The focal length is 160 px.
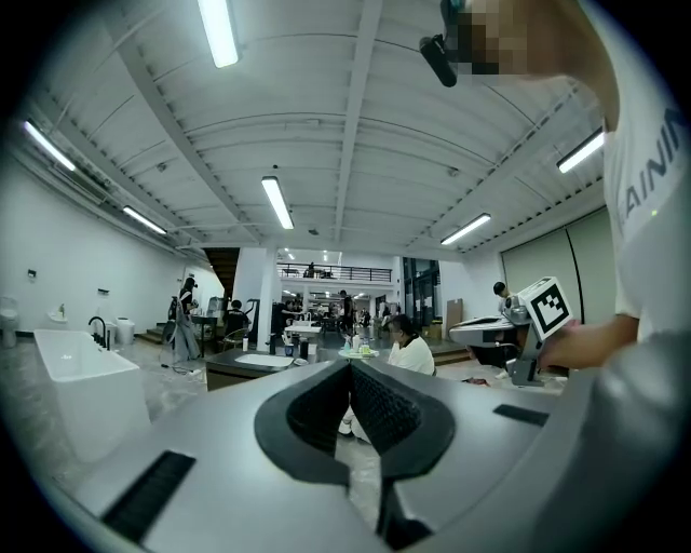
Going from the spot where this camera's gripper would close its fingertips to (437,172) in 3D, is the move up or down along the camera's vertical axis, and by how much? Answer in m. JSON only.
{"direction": "up", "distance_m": 1.393}

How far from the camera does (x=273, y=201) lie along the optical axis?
195.9 centimetres

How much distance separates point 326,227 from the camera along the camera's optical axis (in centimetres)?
326.7

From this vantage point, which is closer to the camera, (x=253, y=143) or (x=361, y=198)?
(x=253, y=143)

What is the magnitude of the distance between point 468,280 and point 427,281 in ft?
5.118

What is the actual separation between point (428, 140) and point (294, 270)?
16.945ft

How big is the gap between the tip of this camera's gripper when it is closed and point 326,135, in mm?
1955

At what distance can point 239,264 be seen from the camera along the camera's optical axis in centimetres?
366.9

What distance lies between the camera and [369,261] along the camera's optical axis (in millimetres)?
5871

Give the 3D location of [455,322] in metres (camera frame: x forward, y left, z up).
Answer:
(4.166, -3.105, -1.265)

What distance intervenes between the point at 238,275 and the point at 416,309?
223.34 inches

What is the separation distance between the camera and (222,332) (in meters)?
3.133

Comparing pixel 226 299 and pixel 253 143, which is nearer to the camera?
pixel 253 143

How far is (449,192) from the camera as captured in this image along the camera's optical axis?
201.6 centimetres

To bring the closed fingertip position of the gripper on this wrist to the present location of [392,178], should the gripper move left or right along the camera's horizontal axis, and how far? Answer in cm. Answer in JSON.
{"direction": "right", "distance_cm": 57.8}

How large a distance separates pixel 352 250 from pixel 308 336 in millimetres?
2169

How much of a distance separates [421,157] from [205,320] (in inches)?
182.77

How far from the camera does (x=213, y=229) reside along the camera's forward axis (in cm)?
316.3

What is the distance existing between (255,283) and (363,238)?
9.640 ft

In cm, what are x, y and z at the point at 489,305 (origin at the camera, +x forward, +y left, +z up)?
(328.4, -351.4, -65.3)

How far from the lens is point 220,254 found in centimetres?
399.6

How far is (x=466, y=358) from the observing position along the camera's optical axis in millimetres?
3089

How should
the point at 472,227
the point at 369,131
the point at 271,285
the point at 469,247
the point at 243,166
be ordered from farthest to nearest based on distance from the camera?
1. the point at 469,247
2. the point at 271,285
3. the point at 472,227
4. the point at 243,166
5. the point at 369,131

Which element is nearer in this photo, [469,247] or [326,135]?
[326,135]

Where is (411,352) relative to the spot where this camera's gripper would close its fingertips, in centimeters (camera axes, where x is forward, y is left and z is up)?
(106.8, -49.7, -53.0)

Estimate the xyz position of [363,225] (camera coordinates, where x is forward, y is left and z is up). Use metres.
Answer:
(3.197, -0.313, 1.084)

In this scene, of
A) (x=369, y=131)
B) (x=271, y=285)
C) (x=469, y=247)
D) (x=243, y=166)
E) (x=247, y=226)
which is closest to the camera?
(x=369, y=131)
